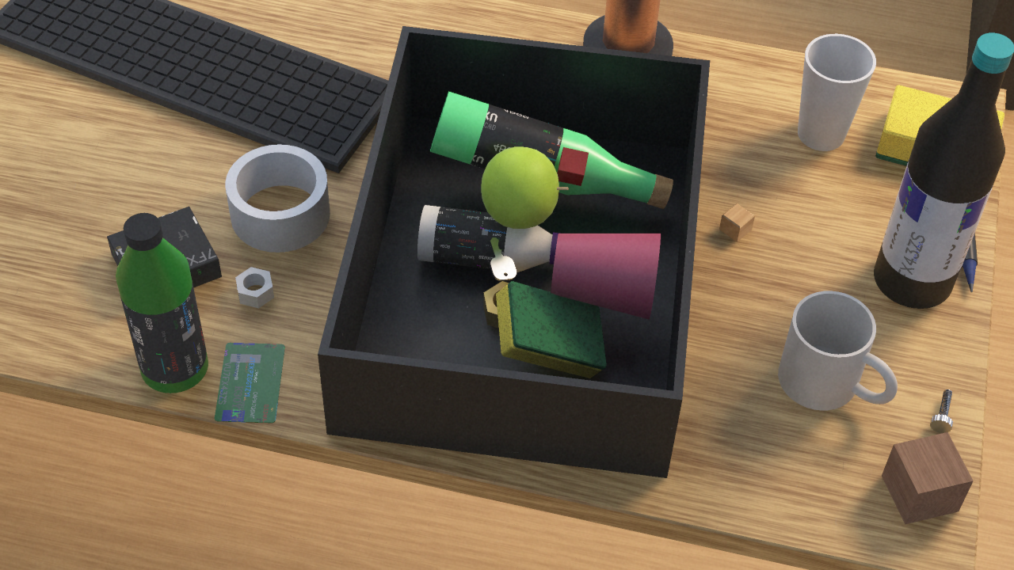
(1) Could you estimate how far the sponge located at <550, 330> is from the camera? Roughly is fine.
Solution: approximately 5 feet
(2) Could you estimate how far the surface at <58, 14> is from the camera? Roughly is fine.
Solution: approximately 6 feet
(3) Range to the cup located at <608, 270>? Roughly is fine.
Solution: approximately 5 feet
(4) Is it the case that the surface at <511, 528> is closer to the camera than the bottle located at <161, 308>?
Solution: nope
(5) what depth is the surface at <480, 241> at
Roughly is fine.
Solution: approximately 5 feet
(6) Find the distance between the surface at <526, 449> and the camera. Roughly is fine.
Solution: approximately 5 feet
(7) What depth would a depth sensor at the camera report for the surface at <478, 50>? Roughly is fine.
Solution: approximately 5 feet
